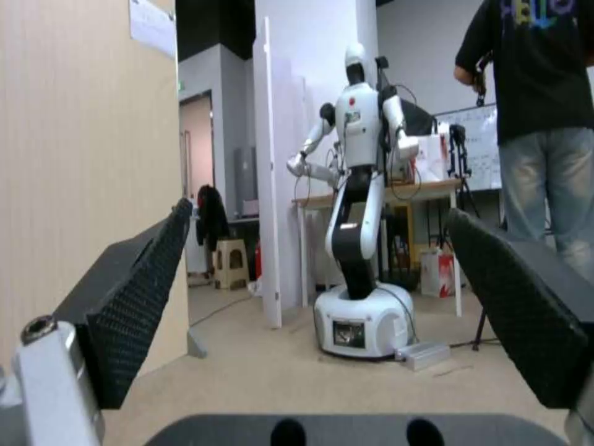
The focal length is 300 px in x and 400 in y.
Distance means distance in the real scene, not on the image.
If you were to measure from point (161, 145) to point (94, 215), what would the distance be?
50.0cm

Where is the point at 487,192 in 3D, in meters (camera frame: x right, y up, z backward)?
(2.454, 0.293, -3.882)

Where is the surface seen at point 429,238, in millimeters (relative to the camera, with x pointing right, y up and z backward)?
(1647, -147, -3758)

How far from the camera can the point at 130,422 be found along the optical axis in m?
1.21

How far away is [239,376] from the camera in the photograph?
150.3 centimetres

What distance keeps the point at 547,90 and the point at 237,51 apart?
5.77m

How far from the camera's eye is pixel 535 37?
128.2 centimetres

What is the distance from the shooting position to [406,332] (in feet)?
5.00

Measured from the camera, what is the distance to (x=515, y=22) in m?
1.32

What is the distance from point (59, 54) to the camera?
1400 mm

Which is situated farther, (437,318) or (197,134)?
(197,134)

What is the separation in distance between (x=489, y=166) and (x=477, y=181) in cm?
19.3

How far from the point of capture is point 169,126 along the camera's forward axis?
74.39 inches

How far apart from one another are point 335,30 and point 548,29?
2181 mm

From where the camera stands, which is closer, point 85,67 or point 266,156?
point 85,67

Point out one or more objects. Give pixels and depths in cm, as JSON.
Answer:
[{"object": "whiteboard", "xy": [473, 145], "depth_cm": 394.2}]

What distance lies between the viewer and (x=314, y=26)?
322.4 centimetres

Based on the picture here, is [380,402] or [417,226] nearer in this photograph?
[380,402]
